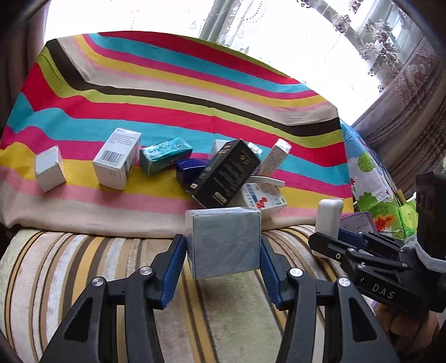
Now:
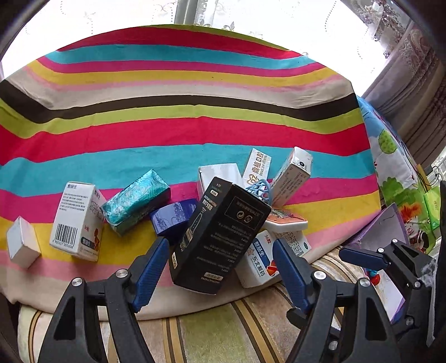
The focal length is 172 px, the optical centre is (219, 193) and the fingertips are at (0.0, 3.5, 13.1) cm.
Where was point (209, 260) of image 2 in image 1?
[220, 182]
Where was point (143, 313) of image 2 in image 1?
[156, 233]
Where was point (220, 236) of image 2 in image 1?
[229, 167]
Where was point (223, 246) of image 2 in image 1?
[230, 175]
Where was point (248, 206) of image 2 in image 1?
[247, 154]
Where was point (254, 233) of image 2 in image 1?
[249, 173]
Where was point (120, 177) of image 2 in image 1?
[151, 140]
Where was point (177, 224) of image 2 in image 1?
[196, 167]
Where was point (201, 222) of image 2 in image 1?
[217, 161]
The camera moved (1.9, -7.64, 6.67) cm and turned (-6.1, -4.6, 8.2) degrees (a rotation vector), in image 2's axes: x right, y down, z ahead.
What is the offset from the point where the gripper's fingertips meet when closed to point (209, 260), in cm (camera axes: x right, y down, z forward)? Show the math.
In image 1: (220, 182)
Lens distortion: small
With the camera's turn undone = (220, 182) rotated by (6.1, 4.6, -8.2) degrees = (231, 162)
Shift in y = 162 − 260 = -98 px
Pixels from centre = 162 − 193 = -31 px
Depth = (focal length × move down − pixels from centre × move ahead) / shift = (172 × (-7.64) − (-31) × 6.67) / (-98) = (-1314.08 − (-206.77)) / (-98) = -1107.31 / (-98) = 11.3 cm
Right of the camera ≈ -0.7 cm
Down from the camera ≈ 4.6 cm
Offset = (right, down, depth) − fingertips = (-0.7, 4.6, 11.3) − (0.0, 3.5, 13.1) = (-0.7, 1.1, -1.8) cm
Would the fingertips close on that exact spot? yes
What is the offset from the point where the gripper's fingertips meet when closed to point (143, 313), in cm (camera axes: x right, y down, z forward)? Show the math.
In image 1: (156, 233)
Lens distortion: too large to triangulate
Depth ≈ 11.6 cm
Right of the camera ≈ -6.9 cm
Down from the camera ≈ 10.9 cm
Offset = (right, down, depth) − fingertips = (-6.9, 10.9, 11.6) − (0.0, 3.5, 13.1) = (-6.9, 7.4, -1.5) cm
Would the fingertips close on that exact spot? no
